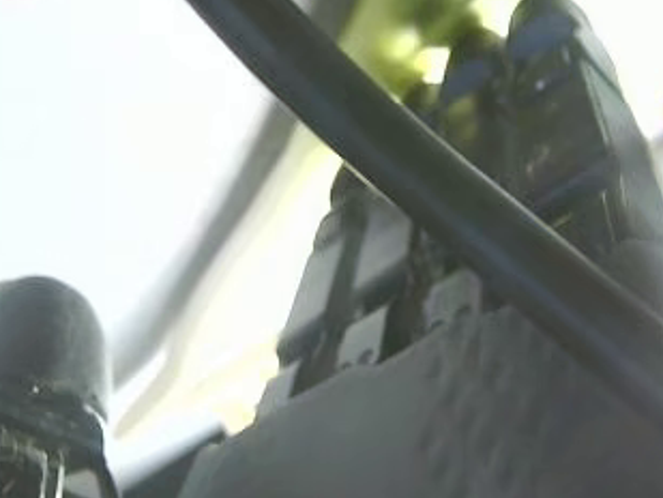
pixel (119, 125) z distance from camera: 17.2 cm.
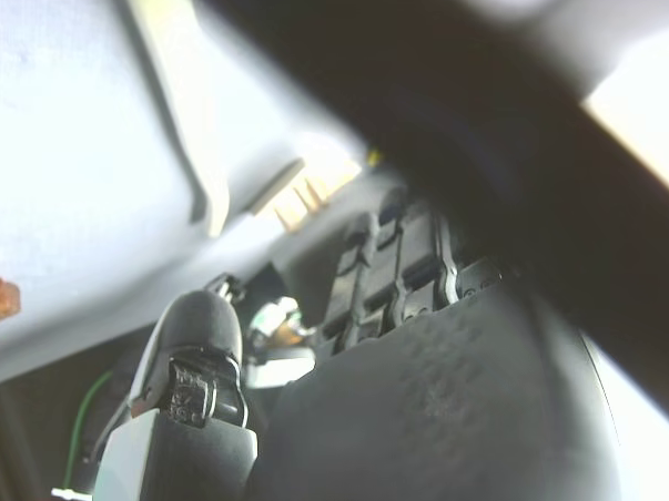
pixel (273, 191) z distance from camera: 41.6 cm.
